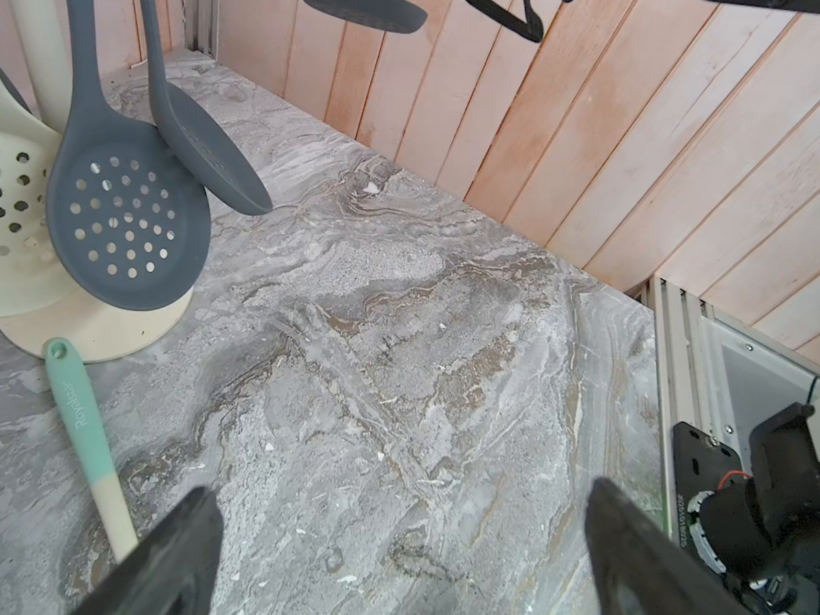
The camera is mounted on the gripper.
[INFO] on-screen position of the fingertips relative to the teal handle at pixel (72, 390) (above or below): Below.
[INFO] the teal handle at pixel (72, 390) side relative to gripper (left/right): Left.
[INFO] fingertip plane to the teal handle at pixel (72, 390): 17.0 centimeters.
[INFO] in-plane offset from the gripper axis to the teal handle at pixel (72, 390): 22.2 centimeters left and 13.4 centimeters down.
